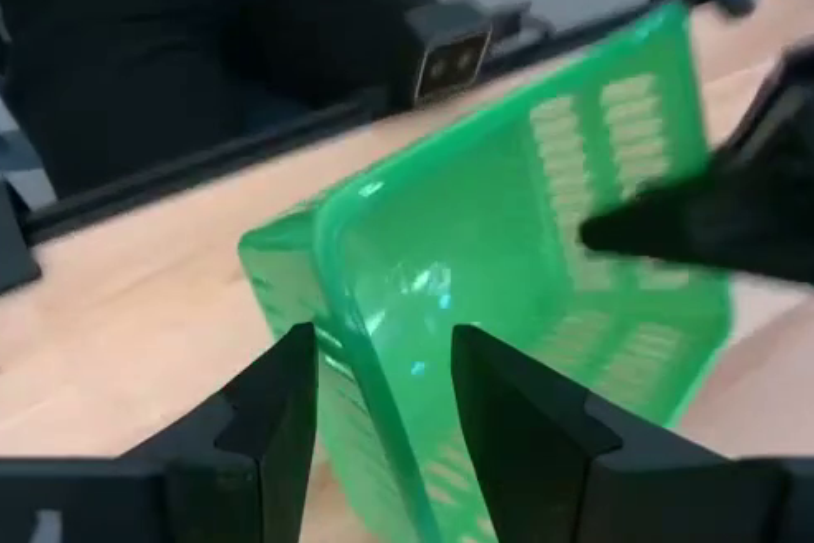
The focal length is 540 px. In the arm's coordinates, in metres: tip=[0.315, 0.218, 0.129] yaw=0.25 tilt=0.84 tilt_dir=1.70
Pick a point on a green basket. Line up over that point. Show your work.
Green basket: at (431, 246)
Going straight down, the gripper lands at: (326, 438)
Error right in the picture ≈ 0.025 m
Error up in the picture ≈ 0.051 m
Picture right, in the arm's axes = (cos(yaw), sin(yaw)) = (cos(0.25), sin(0.25)) = (0.969, 0.247)
Picture up, in the arm's axes = (-sin(yaw), cos(yaw)) = (-0.247, 0.969)
Move = error right · picture right + error up · picture up = 0.025 · (0.969, 0.247) + 0.051 · (-0.247, 0.969) = (0.012, 0.056) m
Target = tip + move = (0.315, 0.218) + (0.012, 0.056) = (0.327, 0.274) m
Length of the move = √(0.012² + 0.056²) = 0.057 m
Lined up already (within 0.02 m)? 0.057 ≥ 0.02, so no
